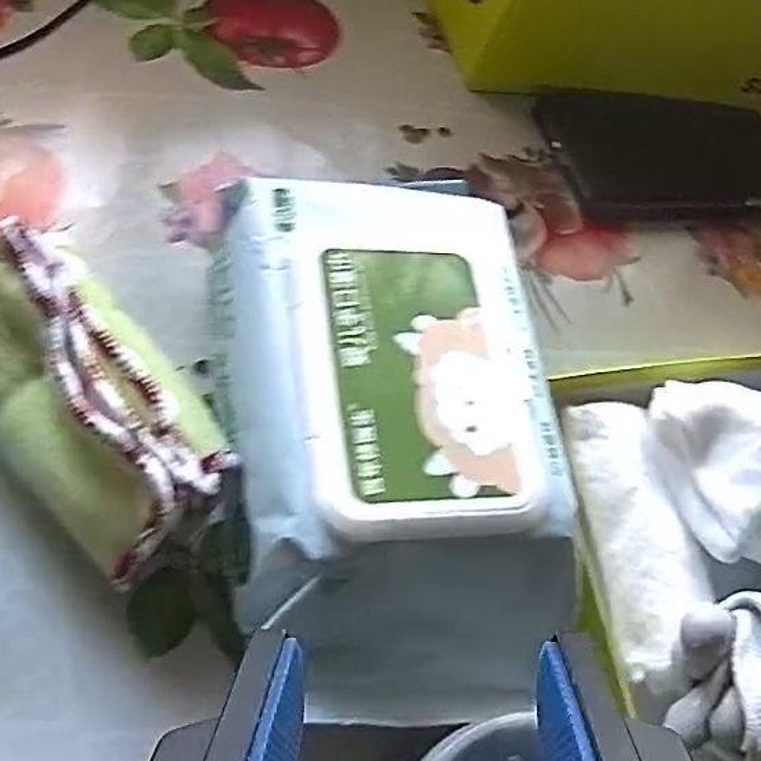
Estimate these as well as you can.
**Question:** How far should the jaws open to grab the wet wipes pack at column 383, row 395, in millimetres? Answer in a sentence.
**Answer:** The width of the wet wipes pack at column 383, row 395 is 89 mm.

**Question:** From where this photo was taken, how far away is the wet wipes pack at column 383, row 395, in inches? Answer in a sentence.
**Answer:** The range from the camera to the wet wipes pack at column 383, row 395 is 9.0 in.

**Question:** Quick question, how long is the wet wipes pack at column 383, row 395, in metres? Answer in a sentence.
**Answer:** The maximum extent of the wet wipes pack at column 383, row 395 is roughly 0.166 m.

